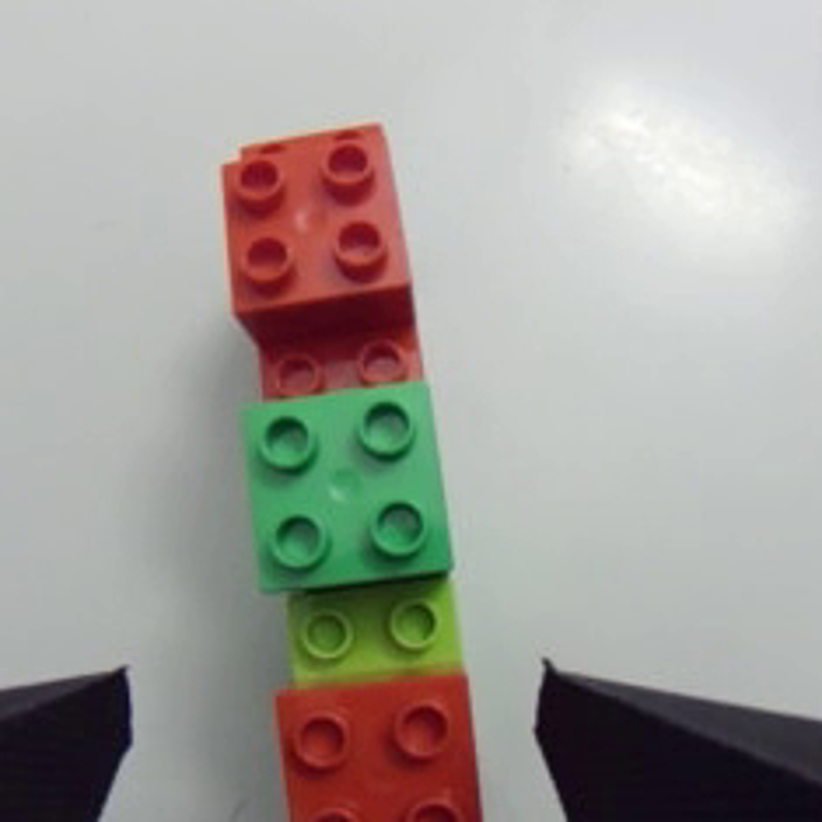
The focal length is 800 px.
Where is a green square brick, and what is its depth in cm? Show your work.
Location: (344, 459)
Edges: (249, 499), (440, 475)
Size in the image = √((440 − 249)² + (499 − 475)²) = 193 px
Physical size ≈ 3.1 cm
Distance = focal length × physical size / size in the image = 800 × 3.1 / 193 = 12.8 cm
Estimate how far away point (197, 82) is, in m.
0.228
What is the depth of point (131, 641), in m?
0.207
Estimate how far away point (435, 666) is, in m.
0.134
